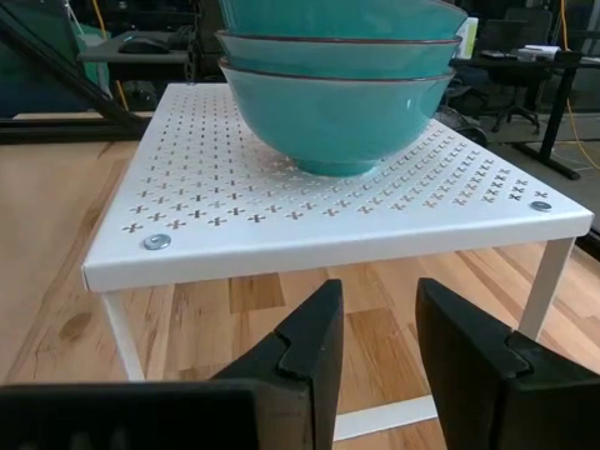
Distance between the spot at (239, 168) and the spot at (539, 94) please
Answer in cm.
394.7 cm
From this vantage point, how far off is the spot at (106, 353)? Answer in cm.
29.7 cm
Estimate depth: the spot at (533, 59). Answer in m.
2.419 m
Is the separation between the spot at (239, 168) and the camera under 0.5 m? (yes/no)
yes
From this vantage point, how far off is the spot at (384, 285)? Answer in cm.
35.2 cm
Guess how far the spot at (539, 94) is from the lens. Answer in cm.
333.0 cm
